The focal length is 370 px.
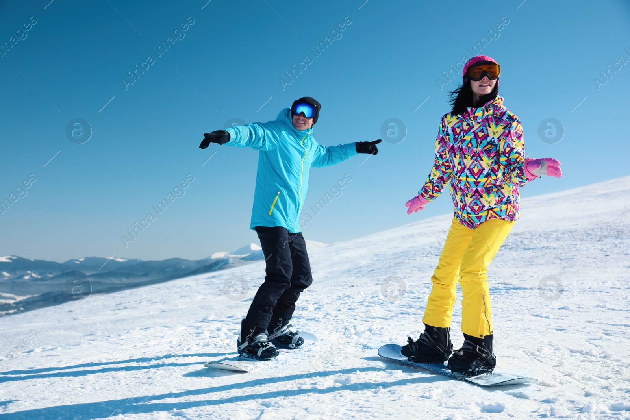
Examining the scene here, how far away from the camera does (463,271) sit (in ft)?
8.14

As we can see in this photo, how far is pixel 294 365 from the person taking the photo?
2.75 m

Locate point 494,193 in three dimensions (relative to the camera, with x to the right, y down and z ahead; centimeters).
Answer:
(121, -11, 248)

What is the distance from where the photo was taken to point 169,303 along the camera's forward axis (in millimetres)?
7277

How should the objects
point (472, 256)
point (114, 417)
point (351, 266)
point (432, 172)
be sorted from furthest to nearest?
point (351, 266), point (432, 172), point (472, 256), point (114, 417)

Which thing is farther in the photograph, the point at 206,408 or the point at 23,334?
the point at 23,334

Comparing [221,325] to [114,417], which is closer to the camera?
[114,417]

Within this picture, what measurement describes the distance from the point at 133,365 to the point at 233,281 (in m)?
6.60

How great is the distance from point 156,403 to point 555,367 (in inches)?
103

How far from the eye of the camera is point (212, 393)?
7.41 feet

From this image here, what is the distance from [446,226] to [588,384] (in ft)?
55.2

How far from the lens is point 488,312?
2449 millimetres

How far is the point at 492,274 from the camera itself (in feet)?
24.1

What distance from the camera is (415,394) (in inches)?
83.3

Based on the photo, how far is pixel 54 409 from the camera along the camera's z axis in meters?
2.09

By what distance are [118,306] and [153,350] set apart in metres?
4.96

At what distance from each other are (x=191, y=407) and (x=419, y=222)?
866 inches

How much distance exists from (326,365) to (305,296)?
13.1 ft

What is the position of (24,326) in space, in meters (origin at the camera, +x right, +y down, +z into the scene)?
(-4.99, 2.01, 6.30)

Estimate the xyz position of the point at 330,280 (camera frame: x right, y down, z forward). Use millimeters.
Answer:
(364, 1692, 8820)

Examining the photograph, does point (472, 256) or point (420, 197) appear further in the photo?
point (420, 197)

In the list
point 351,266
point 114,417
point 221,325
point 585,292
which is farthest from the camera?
point 351,266

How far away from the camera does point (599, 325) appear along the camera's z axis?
12.0 ft
